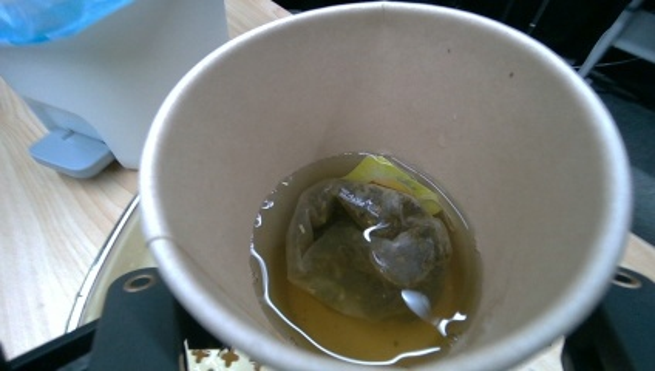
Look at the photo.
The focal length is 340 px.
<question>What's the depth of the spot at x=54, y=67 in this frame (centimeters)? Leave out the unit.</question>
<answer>23.4</answer>
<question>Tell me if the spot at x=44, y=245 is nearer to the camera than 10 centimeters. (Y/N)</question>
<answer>N</answer>
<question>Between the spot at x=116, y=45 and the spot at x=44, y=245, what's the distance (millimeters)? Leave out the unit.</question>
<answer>177</answer>
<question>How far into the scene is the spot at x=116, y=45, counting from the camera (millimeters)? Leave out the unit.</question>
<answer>234</answer>
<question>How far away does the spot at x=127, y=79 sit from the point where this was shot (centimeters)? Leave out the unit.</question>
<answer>25.7</answer>
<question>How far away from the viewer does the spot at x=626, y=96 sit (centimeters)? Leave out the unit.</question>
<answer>162.7</answer>
